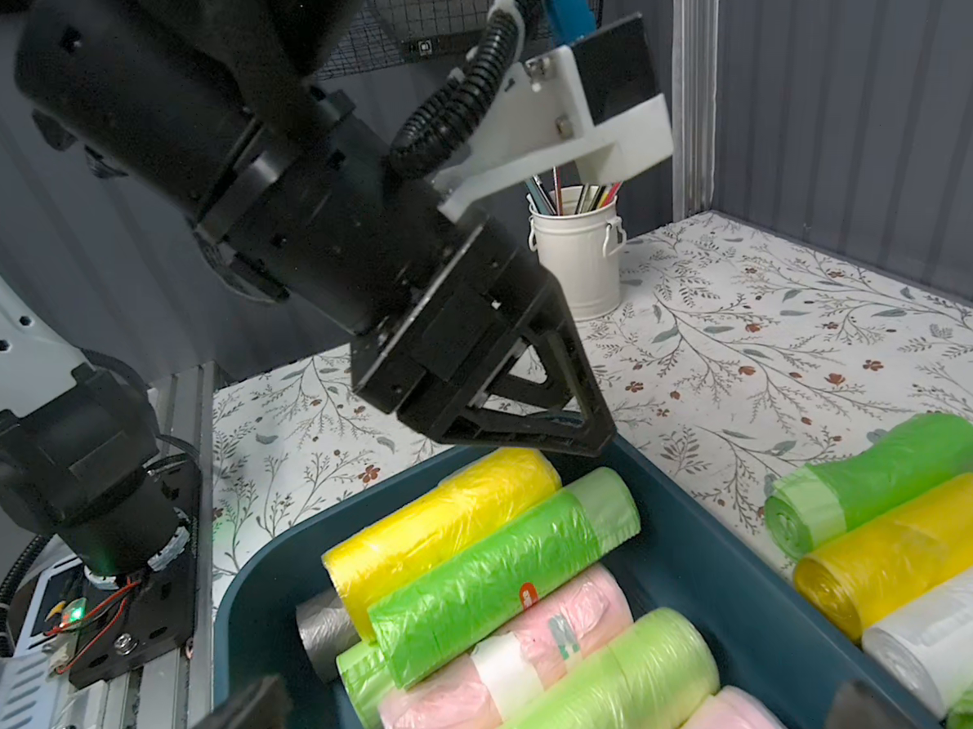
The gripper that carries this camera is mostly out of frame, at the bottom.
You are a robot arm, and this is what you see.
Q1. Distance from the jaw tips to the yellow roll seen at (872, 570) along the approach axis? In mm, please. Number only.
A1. 166

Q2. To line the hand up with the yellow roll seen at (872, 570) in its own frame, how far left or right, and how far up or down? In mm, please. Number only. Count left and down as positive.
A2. -165, 121

